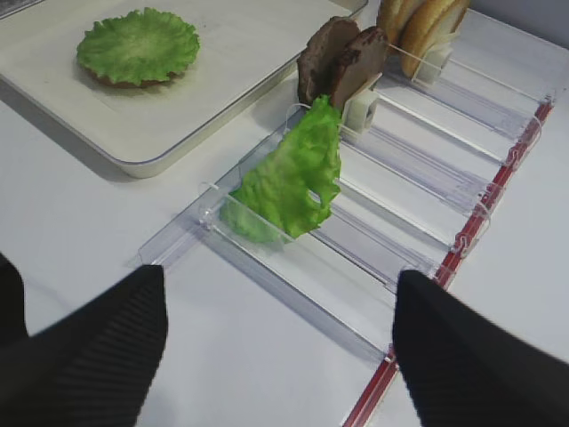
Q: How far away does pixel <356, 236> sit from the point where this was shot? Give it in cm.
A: The estimated depth of pixel <356, 236> from the camera is 34.1 centimeters.
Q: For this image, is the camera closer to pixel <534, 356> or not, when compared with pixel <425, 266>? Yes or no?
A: Yes
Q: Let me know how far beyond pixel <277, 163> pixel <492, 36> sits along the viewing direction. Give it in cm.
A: Behind pixel <277, 163>, at a greater camera distance, sits pixel <492, 36>, by 22.7 centimeters.
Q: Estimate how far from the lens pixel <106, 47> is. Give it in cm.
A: The estimated depth of pixel <106, 47> from the camera is 42.3 centimeters.
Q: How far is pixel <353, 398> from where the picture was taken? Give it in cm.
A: The distance between the lens and pixel <353, 398> is 26.9 centimeters.
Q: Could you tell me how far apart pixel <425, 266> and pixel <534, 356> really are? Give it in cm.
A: Taking depth into account, pixel <425, 266> and pixel <534, 356> are 26.0 centimeters apart.
